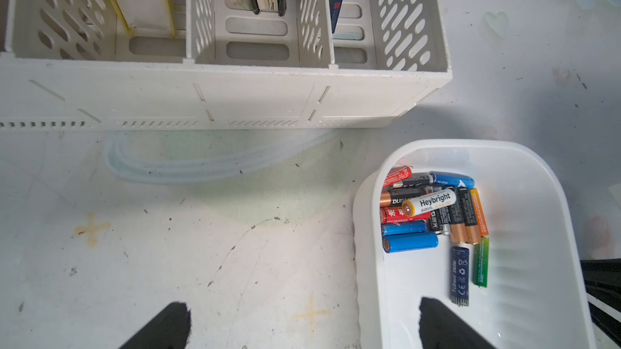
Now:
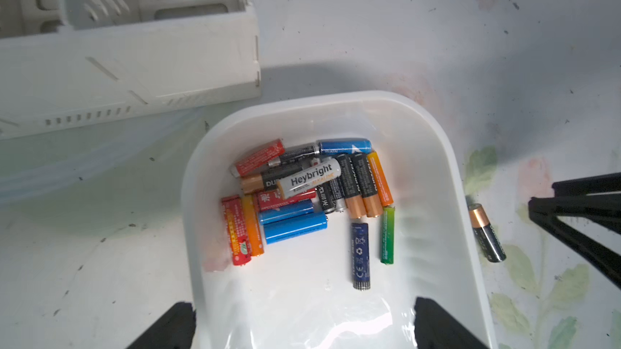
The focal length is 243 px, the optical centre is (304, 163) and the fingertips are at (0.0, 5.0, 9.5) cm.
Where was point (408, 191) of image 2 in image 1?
[506, 226]
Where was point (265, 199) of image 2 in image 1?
[391, 214]
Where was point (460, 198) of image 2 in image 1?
[571, 240]
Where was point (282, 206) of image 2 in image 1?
[401, 222]
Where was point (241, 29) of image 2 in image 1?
[435, 83]
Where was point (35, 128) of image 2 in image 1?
[218, 125]
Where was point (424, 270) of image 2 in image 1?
[517, 296]
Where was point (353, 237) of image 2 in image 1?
[455, 258]
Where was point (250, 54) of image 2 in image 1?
[418, 98]
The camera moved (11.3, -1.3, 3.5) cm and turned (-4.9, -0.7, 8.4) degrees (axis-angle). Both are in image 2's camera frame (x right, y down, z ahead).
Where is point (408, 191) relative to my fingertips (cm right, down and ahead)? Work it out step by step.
Same point in image 1: (506, 226)
Lens distortion: small
Corrected for the turn = (506, 226) rotated by (4.9, 0.7, -8.4) degrees = (514, 175)
Parallax in x = 514 - 408 = 106 px
Pixels from centre = 514 - 304 = 210 px
Depth = (focal length * move right - pixels from centre * move ahead) / parallax = (243 * 11.3 - 210 * 3.5) / 106 = (2745.9 - 735) / 106 = 2010.9 / 106 = 19.0 cm
Right of the camera ≈ 8.2 cm
Down from the camera ≈ 2.0 cm
Offset = (right, down, depth) - fingertips = (8.2, 2.0, 19.0) - (0.0, 5.0, 9.5) = (8.2, -3.0, 9.5) cm
Between the fingers? no
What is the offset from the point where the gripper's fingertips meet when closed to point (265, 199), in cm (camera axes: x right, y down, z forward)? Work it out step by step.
Same point in image 1: (391, 214)
Lens distortion: small
Corrected for the turn = (391, 214) rotated by (4.9, 0.7, -8.4) degrees = (398, 180)
Parallax in x = 398 - 265 = 133 px
Pixels from centre = 398 - 304 = 94 px
Depth = (focal length * move right - pixels from centre * move ahead) / parallax = (243 * 11.3 - 94 * 3.5) / 133 = (2745.9 - 329) / 133 = 2416.9 / 133 = 18.2 cm
Right of the camera ≈ -2.9 cm
Down from the camera ≈ 2.5 cm
Offset = (right, down, depth) - fingertips = (-2.9, 2.5, 18.2) - (0.0, 5.0, 9.5) = (-2.9, -2.5, 8.7) cm
Between the fingers? no
